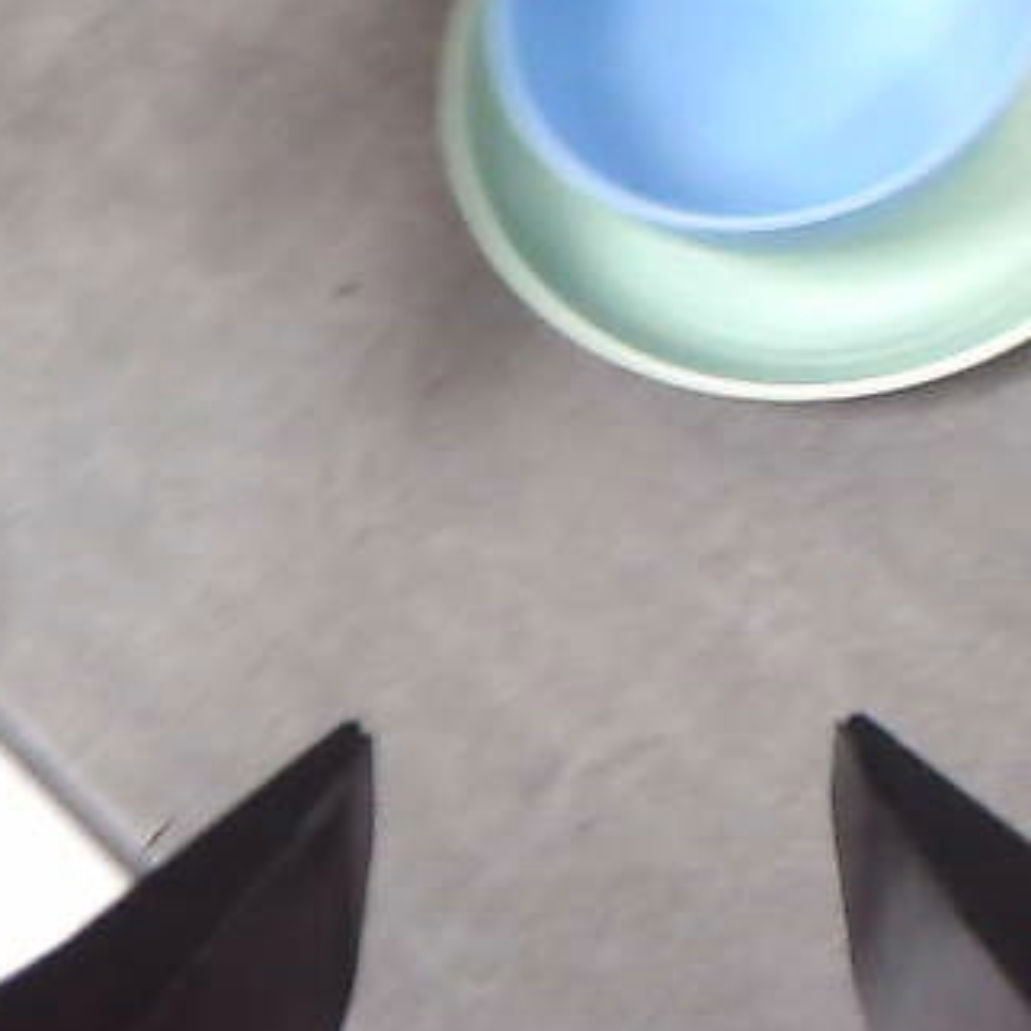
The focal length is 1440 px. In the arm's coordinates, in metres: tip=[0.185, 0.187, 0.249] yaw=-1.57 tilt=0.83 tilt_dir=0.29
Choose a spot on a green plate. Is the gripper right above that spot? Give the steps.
Green plate: pixel (894, 299)
Where the gripper would land: (894, 951)
Error right in the picture ≈ 0.013 m
Error up in the picture ≈ 0.155 m
Picture right, in the arm's axes = (cos(yaw), sin(yaw)) = (cos(-1.57), sin(-1.57)) = (0.001, -1.000)
Picture up, in the arm's axes = (-sin(yaw), cos(yaw)) = (1.000, 0.001)
Move = error right × picture right + error up × picture up = 0.013 × (0.001, -1.000) + 0.155 × (1.000, 0.001) = (0.155, -0.013) m
New position = tip + move = (0.185, 0.187) + (0.155, -0.013) = (0.340, 0.174) m
Distance to move = √(0.155² + (-0.013)²) = 0.156 m
Lined up (within 0.02 m)? 0.156 ≥ 0.02, so no
